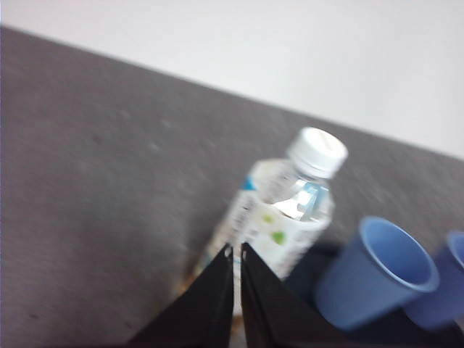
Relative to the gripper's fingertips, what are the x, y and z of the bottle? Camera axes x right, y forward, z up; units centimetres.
(2.6, 7.9, 0.8)
